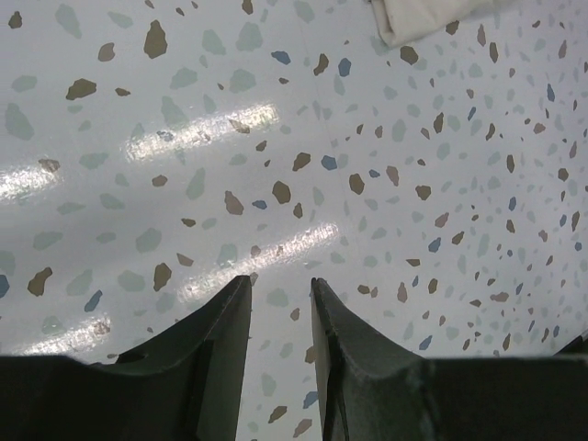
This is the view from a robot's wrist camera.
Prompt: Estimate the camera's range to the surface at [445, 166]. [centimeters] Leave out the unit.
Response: 35.7

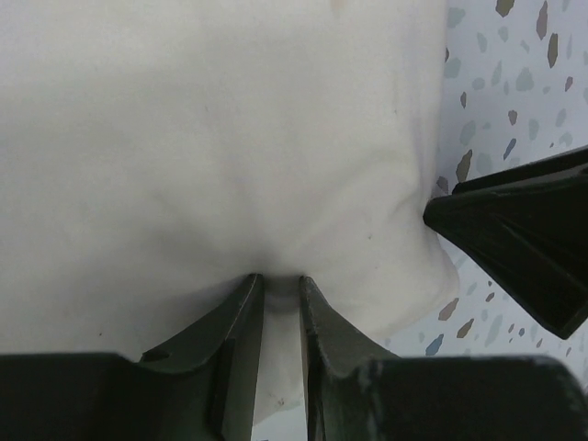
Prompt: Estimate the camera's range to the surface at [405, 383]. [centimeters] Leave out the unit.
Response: 3.3

